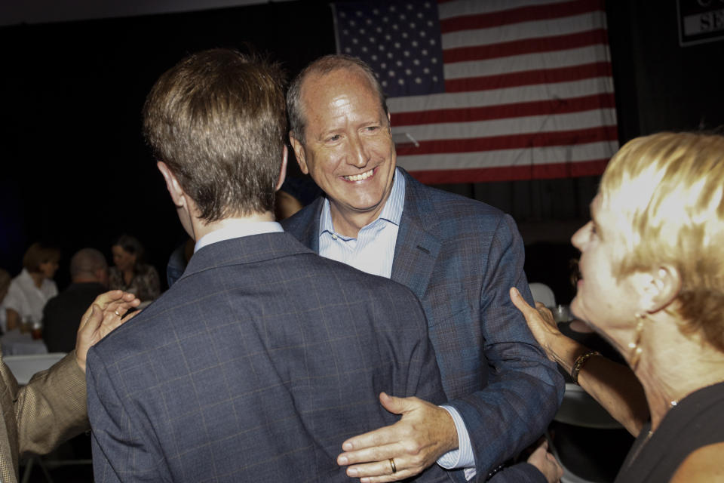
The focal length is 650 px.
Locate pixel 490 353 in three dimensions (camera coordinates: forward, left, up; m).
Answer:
(1.70, -0.34, -0.29)

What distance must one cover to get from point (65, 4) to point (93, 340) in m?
8.39

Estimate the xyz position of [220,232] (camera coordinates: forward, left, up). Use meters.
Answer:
(1.18, 0.25, 0.02)

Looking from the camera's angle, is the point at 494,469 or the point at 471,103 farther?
the point at 471,103

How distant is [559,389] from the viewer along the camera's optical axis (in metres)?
1.66

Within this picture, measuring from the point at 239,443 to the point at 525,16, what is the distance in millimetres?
7628

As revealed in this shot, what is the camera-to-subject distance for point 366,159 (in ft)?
6.28

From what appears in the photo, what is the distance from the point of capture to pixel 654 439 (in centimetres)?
111

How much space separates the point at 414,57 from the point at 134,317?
24.0 feet

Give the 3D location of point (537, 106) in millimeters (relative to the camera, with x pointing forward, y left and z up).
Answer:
(7824, -2101, 1622)

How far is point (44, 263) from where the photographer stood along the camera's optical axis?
21.5 ft

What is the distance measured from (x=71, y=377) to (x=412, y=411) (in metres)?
1.01

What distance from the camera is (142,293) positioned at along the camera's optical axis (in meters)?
6.46

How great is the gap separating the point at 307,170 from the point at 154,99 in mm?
946

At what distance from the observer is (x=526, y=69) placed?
7805mm

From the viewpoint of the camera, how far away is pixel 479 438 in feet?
4.60

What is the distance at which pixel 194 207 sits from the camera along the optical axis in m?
1.20

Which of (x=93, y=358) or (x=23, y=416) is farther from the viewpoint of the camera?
(x=23, y=416)

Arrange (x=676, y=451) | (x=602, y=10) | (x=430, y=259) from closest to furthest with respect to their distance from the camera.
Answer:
(x=676, y=451) < (x=430, y=259) < (x=602, y=10)

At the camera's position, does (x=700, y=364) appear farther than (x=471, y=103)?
No

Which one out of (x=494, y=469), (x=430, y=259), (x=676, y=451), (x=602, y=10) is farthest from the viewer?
(x=602, y=10)

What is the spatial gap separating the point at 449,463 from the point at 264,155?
758mm

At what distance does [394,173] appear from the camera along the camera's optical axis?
2.06 meters
